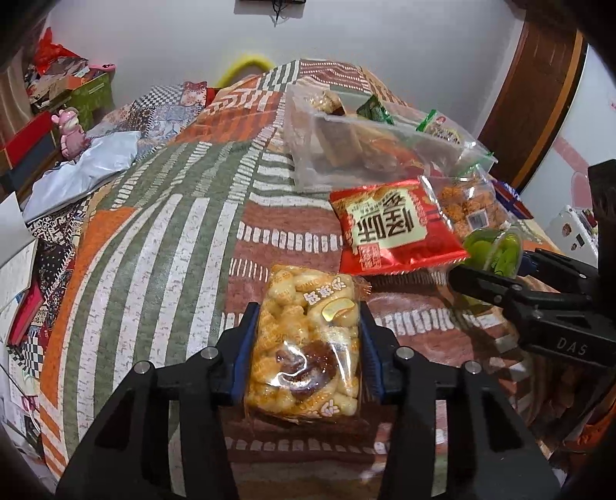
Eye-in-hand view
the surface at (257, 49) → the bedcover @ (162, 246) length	154.8 centimeters
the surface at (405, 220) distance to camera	14.6 centimeters
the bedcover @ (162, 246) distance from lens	14.0 centimeters
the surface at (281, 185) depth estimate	22.2 centimeters
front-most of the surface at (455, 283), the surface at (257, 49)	the surface at (455, 283)
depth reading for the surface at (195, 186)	18.5 centimeters
